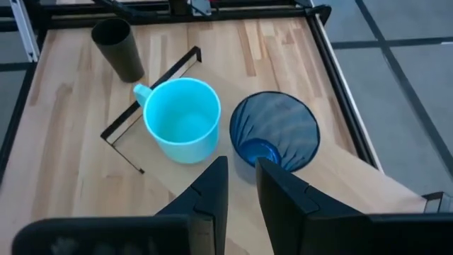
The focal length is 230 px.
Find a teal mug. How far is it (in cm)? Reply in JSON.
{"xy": [180, 105], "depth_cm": 31.1}
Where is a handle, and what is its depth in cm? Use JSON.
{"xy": [142, 91], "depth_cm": 28.1}
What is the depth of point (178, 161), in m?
0.304
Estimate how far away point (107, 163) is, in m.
0.469
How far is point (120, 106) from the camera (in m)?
0.527
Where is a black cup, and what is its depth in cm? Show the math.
Location: (112, 35)
Edges: (107, 59), (133, 41)
Span in the image = sqrt((133 - 107)^2 + (59 - 41)^2) = 32 px
True span ≈ 6.6 cm
Distance = focal length * true span / span in the image = 230 * 6.6 / 32 = 47.4 cm
